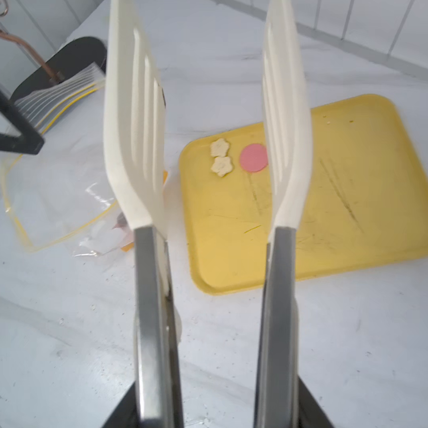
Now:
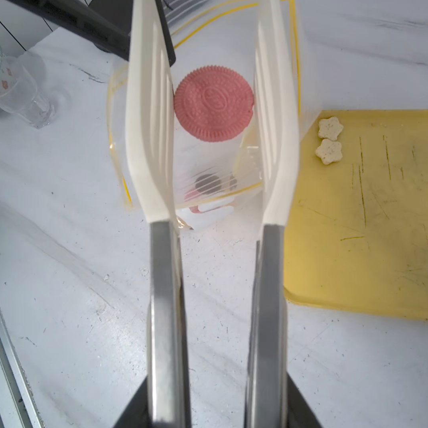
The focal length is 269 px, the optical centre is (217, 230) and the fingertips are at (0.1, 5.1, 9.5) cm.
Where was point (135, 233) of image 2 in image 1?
[80, 275]
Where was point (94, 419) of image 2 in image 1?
out of view
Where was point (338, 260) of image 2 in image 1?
[244, 249]
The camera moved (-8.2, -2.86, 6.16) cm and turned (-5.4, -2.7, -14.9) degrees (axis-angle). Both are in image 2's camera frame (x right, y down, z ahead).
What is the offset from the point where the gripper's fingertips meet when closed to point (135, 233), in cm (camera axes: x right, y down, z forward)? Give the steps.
Same point in image 1: (80, 275)
Lens distortion: small
Corrected for the turn = (80, 275) rotated by (5.4, 2.7, 14.9) degrees = (93, 215)
Shift in x = 93 − 135 = -42 px
Pixels from centre = 93 − 217 = -124 px
Depth = (focal length × move right − pixels from centre × move ahead) ÷ shift = (269 × (-8.2) − (-124) × 6.16) ÷ (-42) = (-2205.8 − (-763.84)) ÷ (-42) = -1441.96 ÷ (-42) = 34.3 cm
Right of the camera = (x − centre x) × depth ÷ focal length = (135 − 217) × 34.3 ÷ 269 = -10.5 cm
Down from the camera = (y − centre y) × depth ÷ focal length = (233 − 230) × 34.3 ÷ 269 = 0.4 cm
From the fingertips = (right, down, depth) − fingertips = (-10.5, 0.4, 34.3) − (0.1, 5.1, 9.5) = (-10.6, -4.7, 24.8) cm
Would closing now pinch that exact spot? no
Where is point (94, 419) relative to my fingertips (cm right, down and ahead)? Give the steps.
Same point in image 1: out of view, so can't triangulate
Estimated depth ≈ 28.4 cm
Right of the camera ≈ -13.0 cm
Down from the camera ≈ 18.7 cm
From the fingertips = (right, down, depth) − fingertips = (-13.0, 18.7, 28.4) − (0.1, 5.1, 9.5) = (-13.1, 13.6, 18.9) cm
Would closing now pinch that exact spot? no
